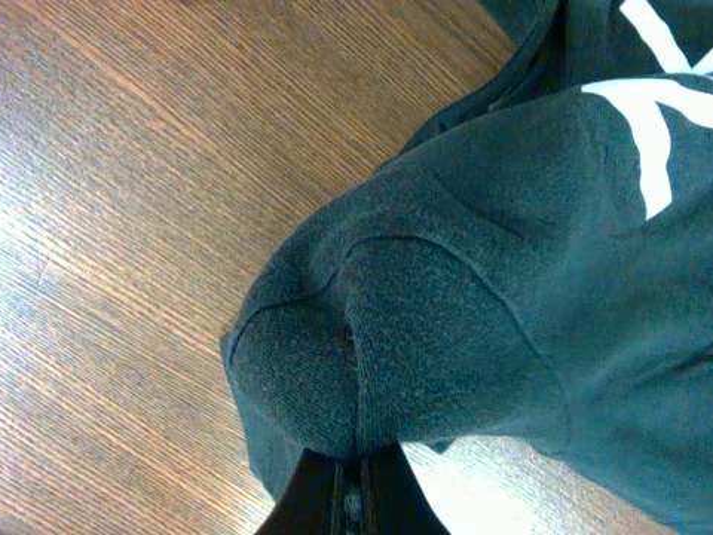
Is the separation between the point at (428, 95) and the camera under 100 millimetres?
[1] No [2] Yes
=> 1
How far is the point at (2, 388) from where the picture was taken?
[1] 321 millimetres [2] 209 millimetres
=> 2
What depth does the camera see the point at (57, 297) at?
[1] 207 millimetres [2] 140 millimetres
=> 1
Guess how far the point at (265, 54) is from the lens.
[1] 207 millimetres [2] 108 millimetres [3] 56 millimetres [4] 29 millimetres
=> 1
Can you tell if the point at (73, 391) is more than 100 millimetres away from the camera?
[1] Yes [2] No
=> 1
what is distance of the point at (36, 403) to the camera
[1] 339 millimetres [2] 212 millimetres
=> 2
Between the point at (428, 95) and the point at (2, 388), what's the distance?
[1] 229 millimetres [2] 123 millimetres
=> 1
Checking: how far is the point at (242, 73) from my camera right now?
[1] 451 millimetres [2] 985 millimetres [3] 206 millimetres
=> 3
